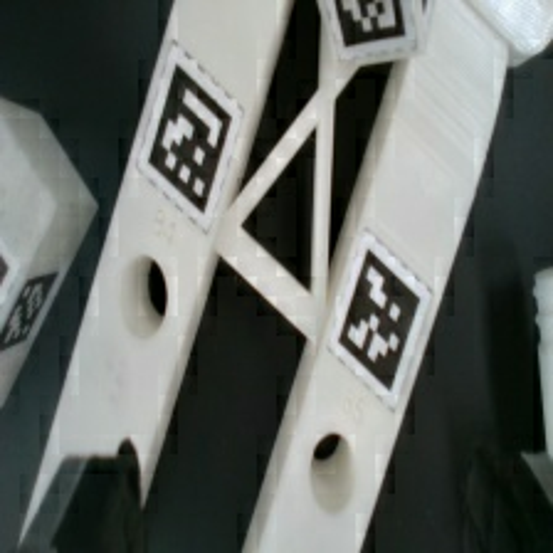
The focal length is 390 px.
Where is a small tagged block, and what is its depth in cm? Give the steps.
Pixel: (364, 30)
Edge pixels: (329, 32), (425, 32)
Size in pixels = 425 - 329 = 96 px
Physical size ≈ 2.9 cm
Depth = focal length * physical size / size in pixels = 390 * 2.9 / 96 = 11.8 cm
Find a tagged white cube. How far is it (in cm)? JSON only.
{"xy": [48, 211], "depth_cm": 12.6}
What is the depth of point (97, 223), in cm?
15.5
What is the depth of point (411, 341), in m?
0.128
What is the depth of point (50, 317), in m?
0.156
